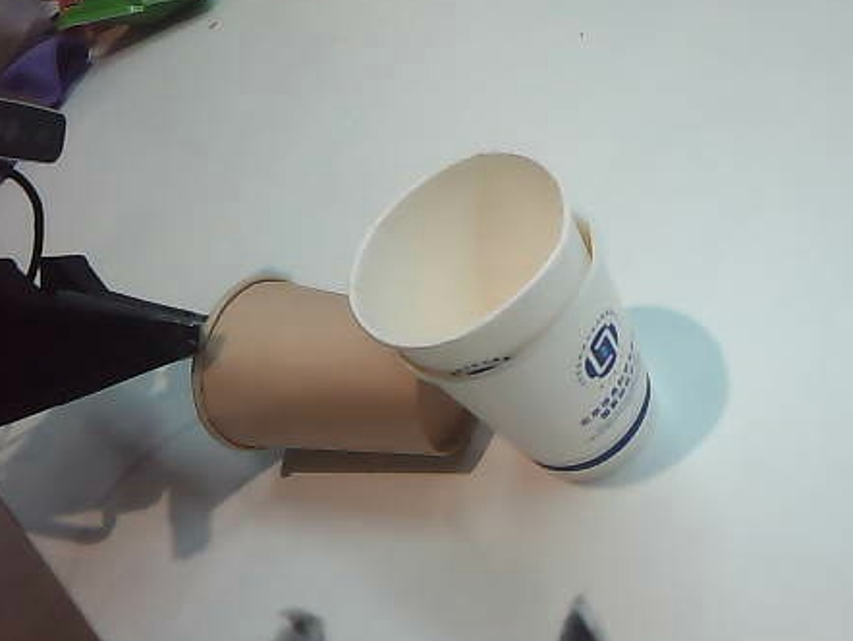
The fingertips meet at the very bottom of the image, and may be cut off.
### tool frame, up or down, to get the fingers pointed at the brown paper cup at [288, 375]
Down

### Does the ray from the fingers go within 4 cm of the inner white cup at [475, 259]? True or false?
False

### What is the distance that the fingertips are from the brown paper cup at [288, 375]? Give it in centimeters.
25.3 cm

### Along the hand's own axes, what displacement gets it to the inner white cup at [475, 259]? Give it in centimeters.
1.3 cm left / 6.8 cm down / 19.4 cm forward

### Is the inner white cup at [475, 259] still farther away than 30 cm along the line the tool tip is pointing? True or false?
False

